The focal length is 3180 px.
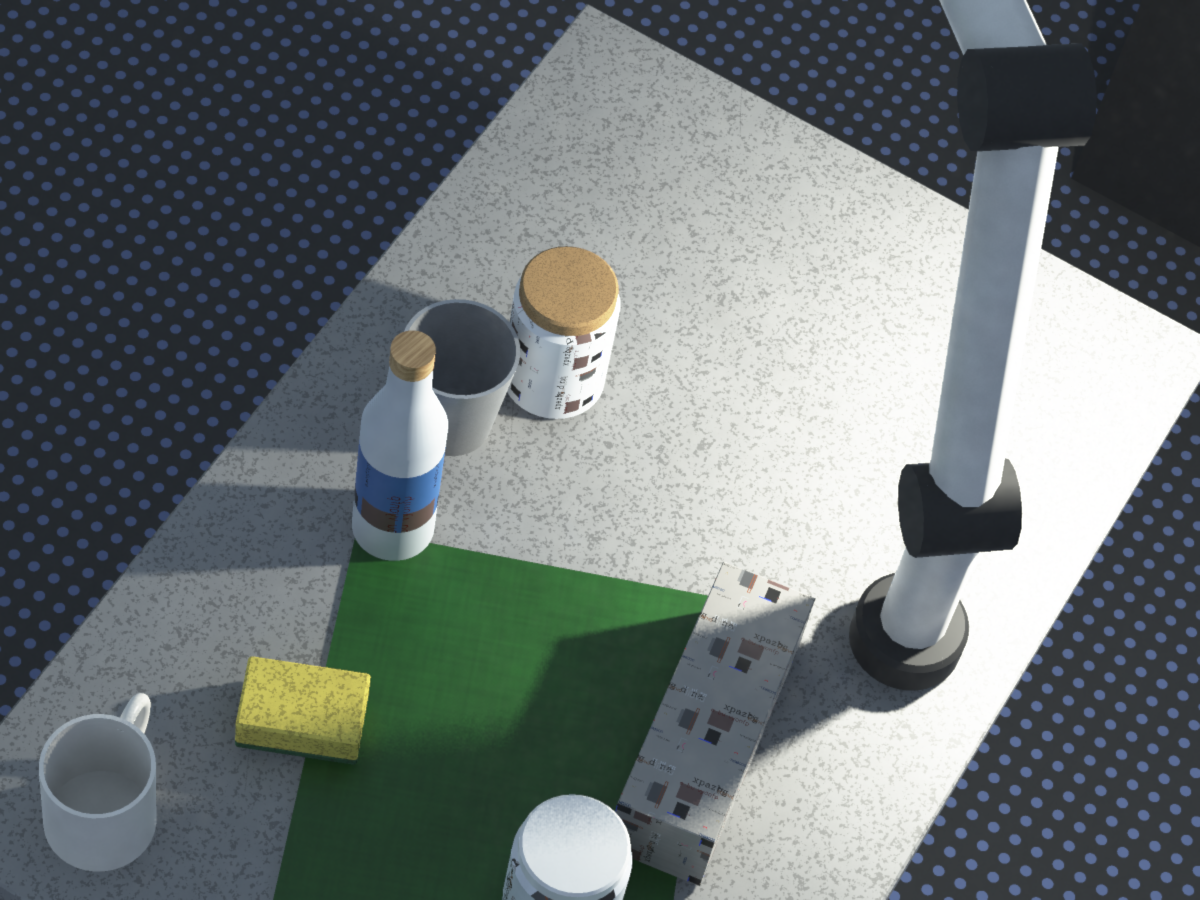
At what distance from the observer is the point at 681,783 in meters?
2.146

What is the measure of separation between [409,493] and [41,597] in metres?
0.965

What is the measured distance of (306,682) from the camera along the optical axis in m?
2.198

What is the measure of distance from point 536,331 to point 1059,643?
1068 millimetres

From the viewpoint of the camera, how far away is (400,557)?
229.3 cm

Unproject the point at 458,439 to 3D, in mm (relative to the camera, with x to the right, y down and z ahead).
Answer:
(-103, -8, 2324)

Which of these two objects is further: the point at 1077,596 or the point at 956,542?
the point at 1077,596

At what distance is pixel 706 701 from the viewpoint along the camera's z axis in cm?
218.1

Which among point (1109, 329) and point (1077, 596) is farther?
point (1077, 596)

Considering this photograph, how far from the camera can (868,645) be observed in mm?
2268

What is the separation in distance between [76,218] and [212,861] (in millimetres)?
1308

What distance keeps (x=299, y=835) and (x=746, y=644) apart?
0.335m

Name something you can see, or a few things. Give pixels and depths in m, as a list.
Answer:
- bottle (400, 455): 2.176 m
- mug (100, 788): 2.173 m

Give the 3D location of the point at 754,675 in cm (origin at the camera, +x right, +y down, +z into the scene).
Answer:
(10.7, 15.6, 219.6)

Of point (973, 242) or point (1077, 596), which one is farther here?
point (1077, 596)

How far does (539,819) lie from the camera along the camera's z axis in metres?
2.095

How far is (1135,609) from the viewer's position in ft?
10.556

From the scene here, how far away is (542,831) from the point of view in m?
2.091
